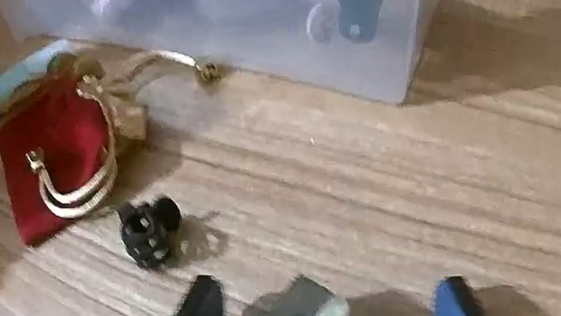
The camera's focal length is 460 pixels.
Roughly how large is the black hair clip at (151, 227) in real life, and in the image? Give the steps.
Actual size: about 2.2 cm
Edges: (145, 201), (161, 267)
Apparent size = sqrt((161 - 145)^2 + (267 - 201)^2) = 68 px
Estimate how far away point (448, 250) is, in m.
0.141
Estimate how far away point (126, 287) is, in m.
0.137
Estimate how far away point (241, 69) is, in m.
0.200
